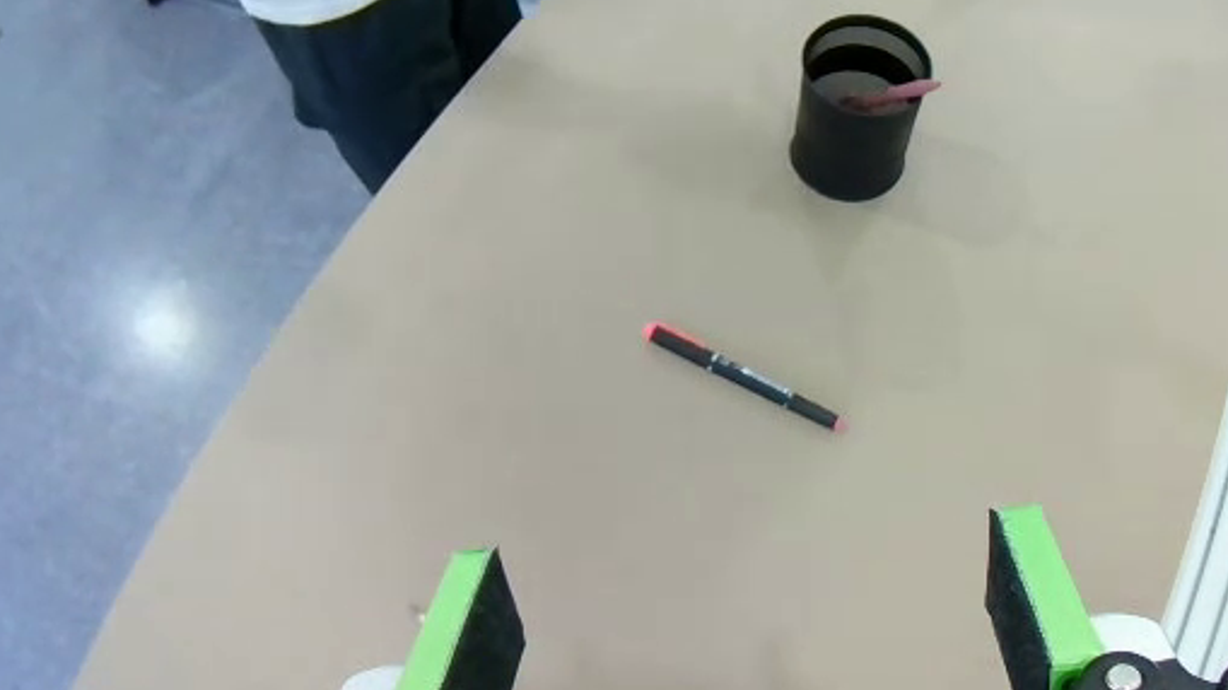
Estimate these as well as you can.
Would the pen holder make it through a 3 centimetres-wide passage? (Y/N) N
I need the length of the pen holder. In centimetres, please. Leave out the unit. 12.7
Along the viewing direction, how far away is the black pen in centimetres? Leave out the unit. 54.8
